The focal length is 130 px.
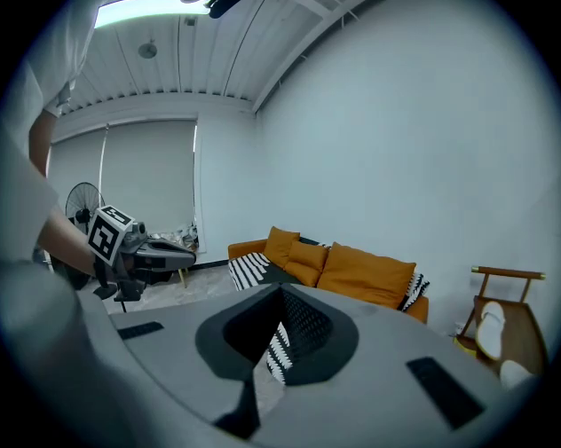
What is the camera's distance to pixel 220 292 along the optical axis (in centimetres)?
156.0

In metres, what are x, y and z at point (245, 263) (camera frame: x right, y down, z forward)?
(-0.403, 0.450, 1.503)

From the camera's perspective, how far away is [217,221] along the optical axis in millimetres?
2147

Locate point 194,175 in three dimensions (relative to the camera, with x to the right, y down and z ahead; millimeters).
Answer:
(-1373, -770, 1885)

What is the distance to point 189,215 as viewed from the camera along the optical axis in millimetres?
2066

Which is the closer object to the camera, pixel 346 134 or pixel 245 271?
pixel 346 134

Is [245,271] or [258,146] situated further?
[258,146]

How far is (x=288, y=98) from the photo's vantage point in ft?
4.354

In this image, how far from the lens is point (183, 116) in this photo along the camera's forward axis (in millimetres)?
1639

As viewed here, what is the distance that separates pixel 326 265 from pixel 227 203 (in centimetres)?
184.1

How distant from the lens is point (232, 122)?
196.0 centimetres

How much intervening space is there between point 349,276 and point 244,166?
2.207 meters

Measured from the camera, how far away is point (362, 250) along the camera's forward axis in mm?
826

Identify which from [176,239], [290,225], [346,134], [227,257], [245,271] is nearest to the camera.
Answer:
[346,134]

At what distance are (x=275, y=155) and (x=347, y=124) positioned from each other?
1.068m

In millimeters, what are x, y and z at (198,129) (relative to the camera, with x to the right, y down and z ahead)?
(-1373, -1543, 1762)

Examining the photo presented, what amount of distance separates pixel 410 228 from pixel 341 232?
480 mm

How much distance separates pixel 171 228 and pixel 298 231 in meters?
2.116

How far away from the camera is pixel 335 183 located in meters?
0.964

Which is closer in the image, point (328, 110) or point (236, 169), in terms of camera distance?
point (328, 110)

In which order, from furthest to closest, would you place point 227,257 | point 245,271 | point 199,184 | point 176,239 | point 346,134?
point 227,257 > point 199,184 > point 176,239 > point 245,271 > point 346,134

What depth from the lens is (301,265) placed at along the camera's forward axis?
1.138 m

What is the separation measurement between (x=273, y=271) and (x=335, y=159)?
1.125 meters
